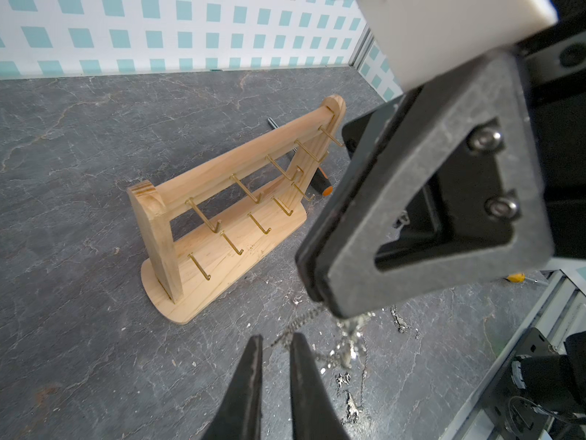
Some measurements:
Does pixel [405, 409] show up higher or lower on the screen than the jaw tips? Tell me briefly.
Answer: Pixel [405, 409] is lower in the shot.
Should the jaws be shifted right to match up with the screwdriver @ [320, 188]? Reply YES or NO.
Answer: YES
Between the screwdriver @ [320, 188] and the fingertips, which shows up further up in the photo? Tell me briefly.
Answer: The screwdriver @ [320, 188] is further up in the photo.
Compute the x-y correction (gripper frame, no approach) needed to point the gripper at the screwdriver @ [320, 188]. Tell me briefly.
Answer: Shift 8.0 cm right and 7.3 cm down.
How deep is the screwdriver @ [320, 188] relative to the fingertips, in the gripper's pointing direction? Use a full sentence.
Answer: The screwdriver @ [320, 188] lies ahead of the gripper tips, along the gripper axis, by 34.6 cm.
